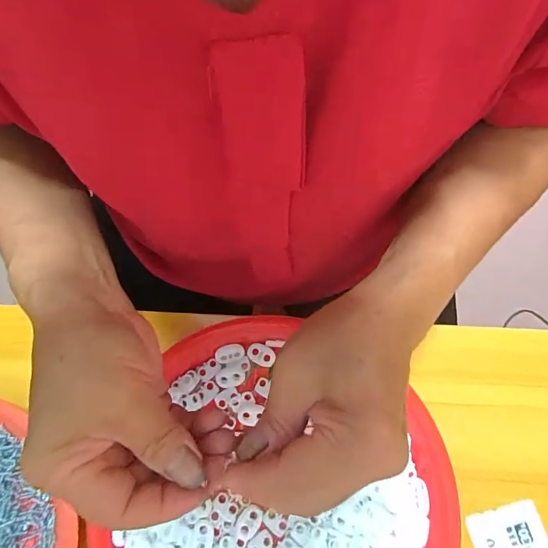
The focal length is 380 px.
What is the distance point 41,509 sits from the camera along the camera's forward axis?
0.901 ft

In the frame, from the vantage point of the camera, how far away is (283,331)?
29.2 centimetres

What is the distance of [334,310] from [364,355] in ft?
0.099

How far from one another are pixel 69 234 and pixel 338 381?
0.180 meters

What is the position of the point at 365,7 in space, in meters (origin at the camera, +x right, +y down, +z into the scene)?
(0.031, -0.090, 0.128)

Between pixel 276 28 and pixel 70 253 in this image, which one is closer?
pixel 276 28

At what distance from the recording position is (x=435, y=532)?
242 millimetres

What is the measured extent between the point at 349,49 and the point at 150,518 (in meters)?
0.211

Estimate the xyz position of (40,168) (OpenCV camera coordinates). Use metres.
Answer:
(-0.164, -0.074, 0.267)

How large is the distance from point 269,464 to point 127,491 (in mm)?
66

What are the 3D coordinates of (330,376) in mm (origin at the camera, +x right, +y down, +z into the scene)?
(25, 45, 165)

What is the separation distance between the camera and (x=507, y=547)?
25.5 centimetres

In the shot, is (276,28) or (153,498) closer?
(276,28)

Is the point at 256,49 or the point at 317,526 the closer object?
the point at 256,49

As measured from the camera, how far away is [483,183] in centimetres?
22.9

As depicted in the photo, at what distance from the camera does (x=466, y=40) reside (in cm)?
13.8

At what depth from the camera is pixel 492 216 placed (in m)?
0.224

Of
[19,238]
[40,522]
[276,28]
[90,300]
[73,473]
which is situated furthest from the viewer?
[40,522]

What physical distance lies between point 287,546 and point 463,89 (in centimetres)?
28.6

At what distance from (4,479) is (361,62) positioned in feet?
1.160

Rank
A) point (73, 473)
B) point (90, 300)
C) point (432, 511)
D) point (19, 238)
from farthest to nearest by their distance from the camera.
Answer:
point (432, 511), point (19, 238), point (90, 300), point (73, 473)

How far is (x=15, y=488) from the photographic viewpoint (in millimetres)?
278

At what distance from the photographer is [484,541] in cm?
25.8
